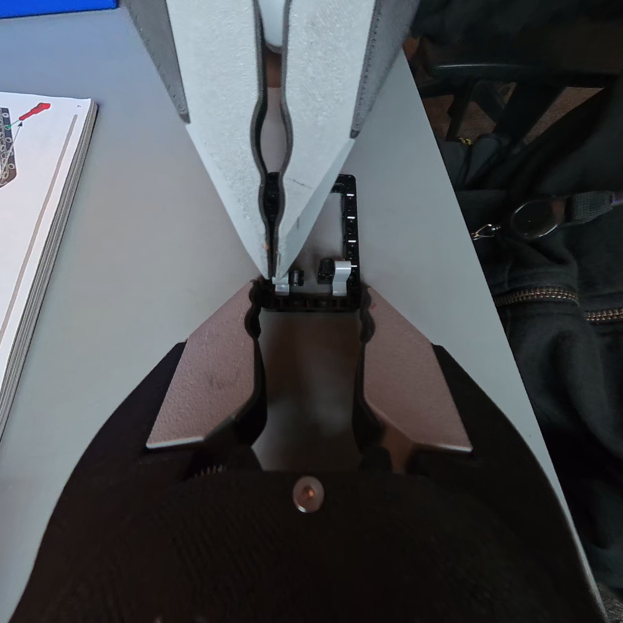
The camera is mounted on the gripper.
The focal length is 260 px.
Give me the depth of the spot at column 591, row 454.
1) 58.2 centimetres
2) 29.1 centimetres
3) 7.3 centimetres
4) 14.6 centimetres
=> 4) 14.6 centimetres
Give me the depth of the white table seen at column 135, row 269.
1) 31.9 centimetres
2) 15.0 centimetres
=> 2) 15.0 centimetres
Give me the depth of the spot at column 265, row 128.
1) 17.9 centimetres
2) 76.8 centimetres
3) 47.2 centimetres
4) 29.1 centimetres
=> 1) 17.9 centimetres
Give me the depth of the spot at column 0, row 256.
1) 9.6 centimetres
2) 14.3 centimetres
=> 2) 14.3 centimetres
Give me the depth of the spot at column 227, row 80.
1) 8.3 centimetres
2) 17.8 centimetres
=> 1) 8.3 centimetres
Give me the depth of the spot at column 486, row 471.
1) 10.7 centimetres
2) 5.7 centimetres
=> 2) 5.7 centimetres
